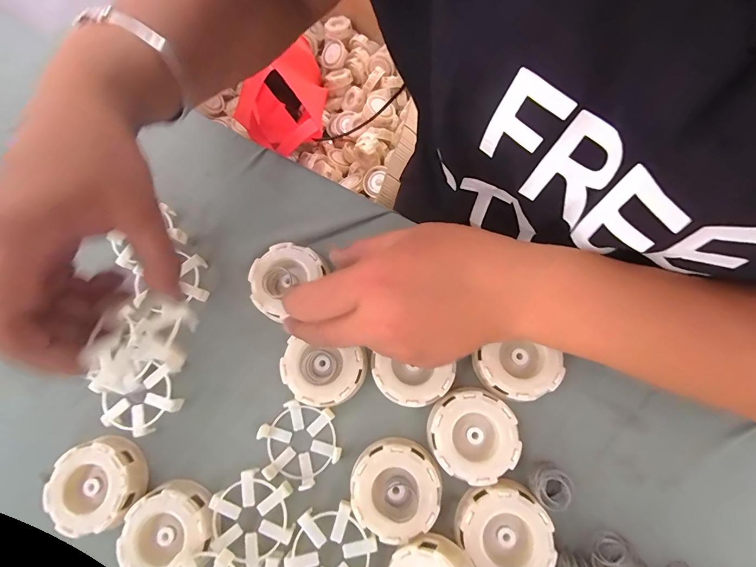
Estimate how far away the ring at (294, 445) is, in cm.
27.2
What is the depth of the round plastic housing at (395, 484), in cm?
25.5
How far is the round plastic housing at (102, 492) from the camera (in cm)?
26.1
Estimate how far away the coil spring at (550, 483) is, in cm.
25.1
